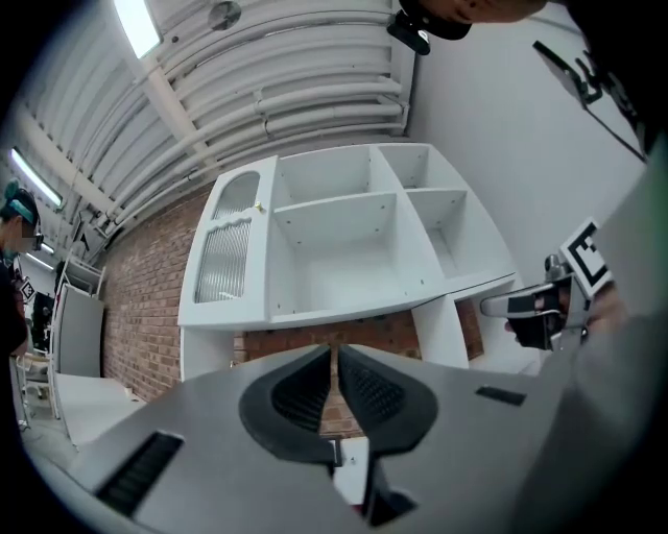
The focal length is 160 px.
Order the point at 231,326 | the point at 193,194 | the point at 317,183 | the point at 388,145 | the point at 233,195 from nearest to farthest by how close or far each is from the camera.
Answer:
the point at 231,326 → the point at 233,195 → the point at 388,145 → the point at 317,183 → the point at 193,194

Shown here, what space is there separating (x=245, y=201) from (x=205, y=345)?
49.9 centimetres

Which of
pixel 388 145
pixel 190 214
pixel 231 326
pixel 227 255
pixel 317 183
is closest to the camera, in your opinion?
pixel 231 326

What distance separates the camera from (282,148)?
3.688ft

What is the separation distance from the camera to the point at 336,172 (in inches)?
26.64

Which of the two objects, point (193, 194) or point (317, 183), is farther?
point (193, 194)

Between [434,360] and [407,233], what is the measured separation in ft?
1.27

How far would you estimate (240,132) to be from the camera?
870 millimetres

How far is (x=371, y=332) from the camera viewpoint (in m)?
0.58

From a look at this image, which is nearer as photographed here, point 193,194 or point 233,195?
point 233,195

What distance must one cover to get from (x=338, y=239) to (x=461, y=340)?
532 millimetres

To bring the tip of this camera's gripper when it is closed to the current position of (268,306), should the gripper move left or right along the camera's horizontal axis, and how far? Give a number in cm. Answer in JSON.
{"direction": "left", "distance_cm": 15.5}

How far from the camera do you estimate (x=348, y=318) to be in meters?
0.43

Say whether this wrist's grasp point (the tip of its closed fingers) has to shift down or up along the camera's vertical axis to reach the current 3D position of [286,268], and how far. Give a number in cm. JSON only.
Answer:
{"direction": "up", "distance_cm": 4.6}

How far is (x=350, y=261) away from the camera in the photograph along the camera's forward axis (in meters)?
0.64

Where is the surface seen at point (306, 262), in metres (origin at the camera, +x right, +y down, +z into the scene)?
(-0.110, -0.018, 0.654)

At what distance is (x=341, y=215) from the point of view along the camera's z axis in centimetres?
51.4

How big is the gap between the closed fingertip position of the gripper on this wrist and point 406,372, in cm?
5.4

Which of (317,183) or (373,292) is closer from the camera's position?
(373,292)

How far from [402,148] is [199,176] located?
1768 mm

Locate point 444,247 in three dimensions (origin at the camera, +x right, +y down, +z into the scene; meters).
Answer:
(0.499, -0.084, 0.619)

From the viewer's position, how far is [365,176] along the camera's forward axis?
0.71 metres

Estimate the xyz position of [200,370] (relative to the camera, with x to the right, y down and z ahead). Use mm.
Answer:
(-401, 319, 344)

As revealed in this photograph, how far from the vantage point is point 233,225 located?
446mm

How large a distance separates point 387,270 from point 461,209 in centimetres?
38.2

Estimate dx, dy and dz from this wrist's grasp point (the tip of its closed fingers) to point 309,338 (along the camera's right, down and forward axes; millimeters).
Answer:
(-100, 235, 485)

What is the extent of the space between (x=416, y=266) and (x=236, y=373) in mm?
457
